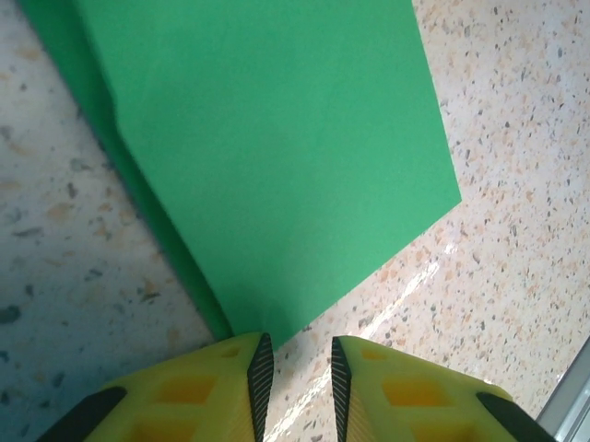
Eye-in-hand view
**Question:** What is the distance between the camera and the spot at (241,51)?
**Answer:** Roughly 8.1 cm.

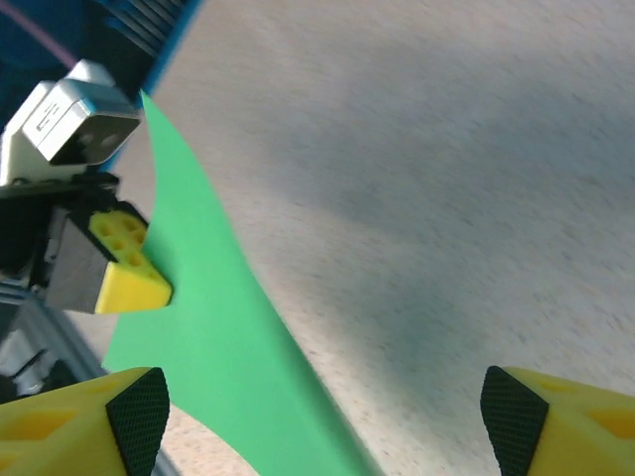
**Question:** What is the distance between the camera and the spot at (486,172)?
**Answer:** Roughly 33.2 cm.

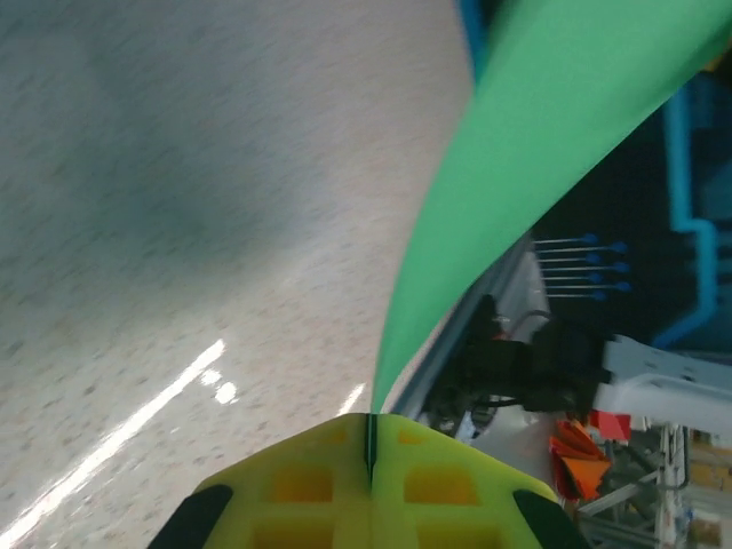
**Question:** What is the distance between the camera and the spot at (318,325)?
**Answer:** Roughly 33.3 cm.

